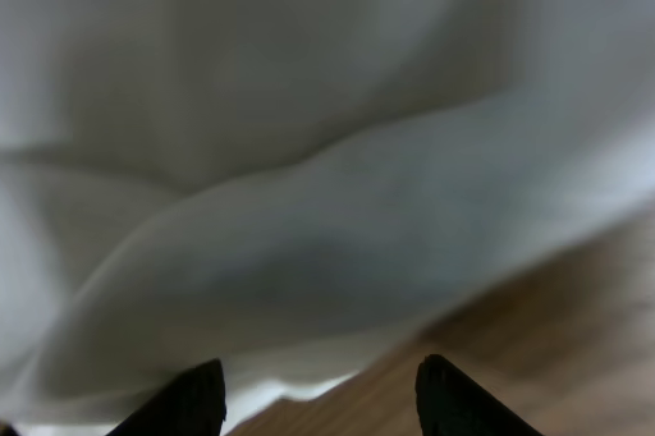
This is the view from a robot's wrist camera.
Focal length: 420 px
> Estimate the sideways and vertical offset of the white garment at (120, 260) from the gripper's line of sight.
63 mm left and 6 mm up
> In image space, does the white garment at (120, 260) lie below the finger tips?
no
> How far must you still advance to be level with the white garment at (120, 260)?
43 mm
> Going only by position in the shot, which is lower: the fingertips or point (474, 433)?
point (474, 433)
